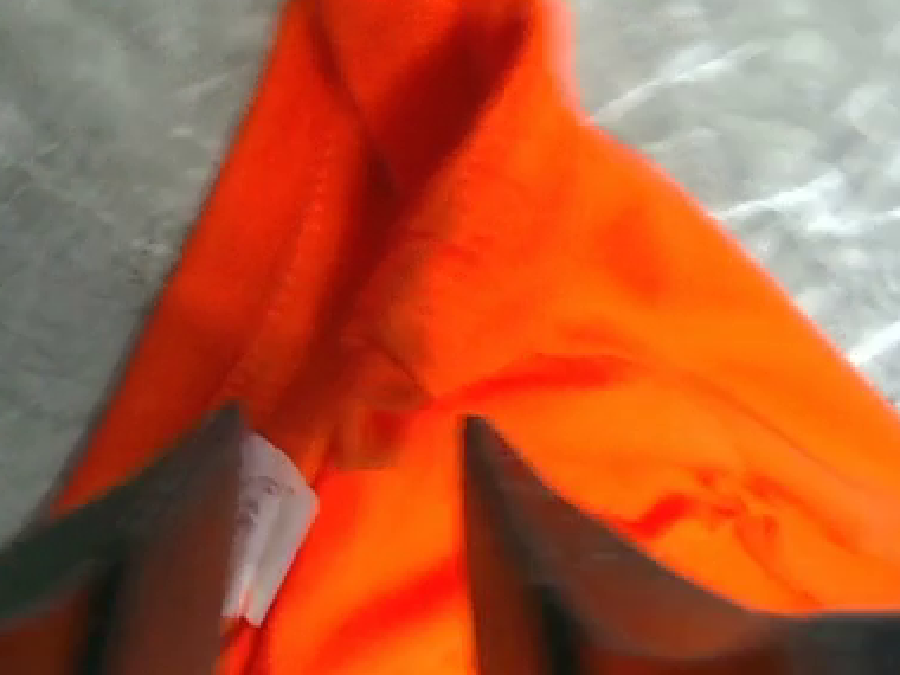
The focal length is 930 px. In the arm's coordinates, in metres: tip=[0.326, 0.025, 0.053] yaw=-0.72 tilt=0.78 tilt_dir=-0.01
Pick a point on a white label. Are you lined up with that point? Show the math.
White label: at (268, 529)
Spot straight below the gripper: (248, 357)
Error right in the picture ≈ -0.005 m (as if seen from straight overhead; perspective puts the point's pixel right of the landing spot)
Error up in the picture ≈ -0.029 m
Picture right, in the arm's axes = (cos(yaw), sin(yaw)) = (cos(-0.72), sin(-0.72)) = (0.752, -0.659)
Picture up, in the arm's axes = (-sin(yaw), cos(yaw)) = (0.659, 0.752)
Move = error right × picture right + error up × picture up = -0.005 × (0.752, -0.659) + (-0.029) × (0.659, 0.752) = (-0.023, -0.019) m
Target = tip + move = (0.326, 0.025) + (-0.023, -0.019) = (0.303, 0.006) m
Length of the move = √((-0.023)² + (-0.019)²) = 0.030 m
Lined up (within 0.02 m)? 0.030 ≥ 0.02, so no
